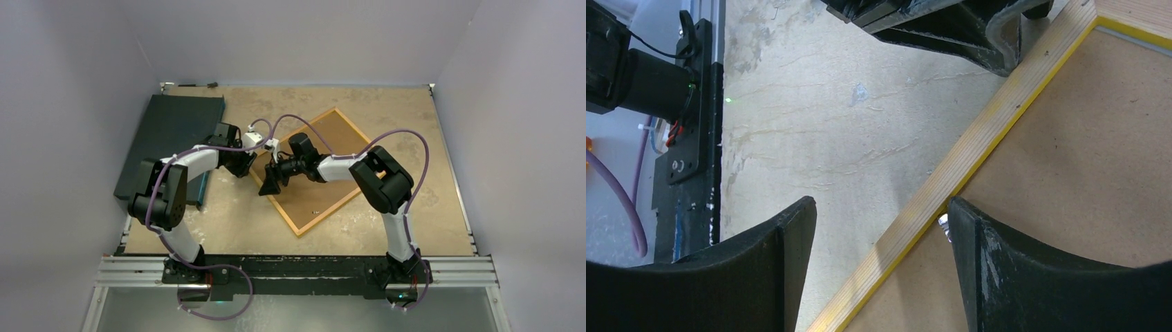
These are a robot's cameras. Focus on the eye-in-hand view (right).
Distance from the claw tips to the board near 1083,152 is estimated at 92 mm.
